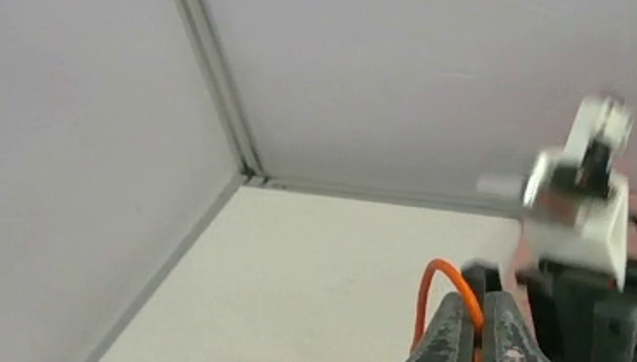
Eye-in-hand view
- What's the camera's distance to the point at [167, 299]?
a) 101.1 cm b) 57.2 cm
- a) 101.1 cm
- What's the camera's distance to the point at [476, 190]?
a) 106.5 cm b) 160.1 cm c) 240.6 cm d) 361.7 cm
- a) 106.5 cm
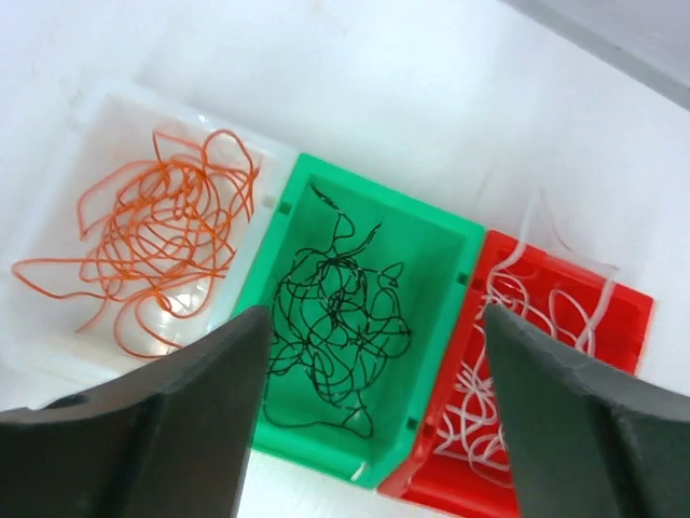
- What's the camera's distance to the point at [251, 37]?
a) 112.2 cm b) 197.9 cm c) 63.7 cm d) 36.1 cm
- d) 36.1 cm
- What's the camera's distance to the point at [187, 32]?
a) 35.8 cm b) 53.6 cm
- a) 35.8 cm
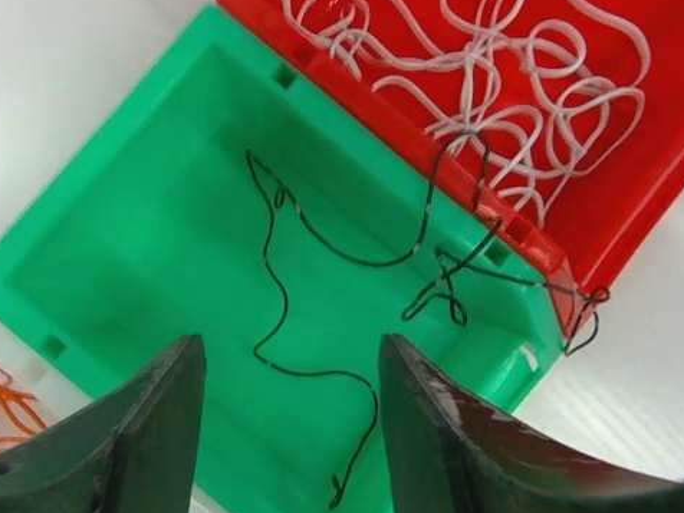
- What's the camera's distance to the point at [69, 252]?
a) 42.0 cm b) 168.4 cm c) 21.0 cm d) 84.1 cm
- c) 21.0 cm
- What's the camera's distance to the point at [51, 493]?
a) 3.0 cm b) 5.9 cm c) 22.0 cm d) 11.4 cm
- b) 5.9 cm
